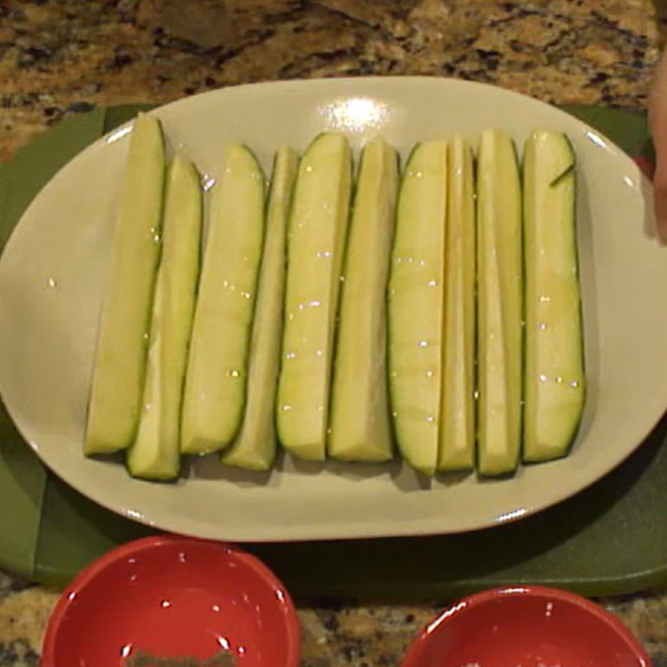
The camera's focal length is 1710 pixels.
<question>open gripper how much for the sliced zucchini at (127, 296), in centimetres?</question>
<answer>2.3 centimetres.</answer>
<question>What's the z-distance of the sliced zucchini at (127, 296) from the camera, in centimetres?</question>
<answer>86.1 centimetres.</answer>
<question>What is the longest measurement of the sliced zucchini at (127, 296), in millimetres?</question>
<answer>170 millimetres.</answer>
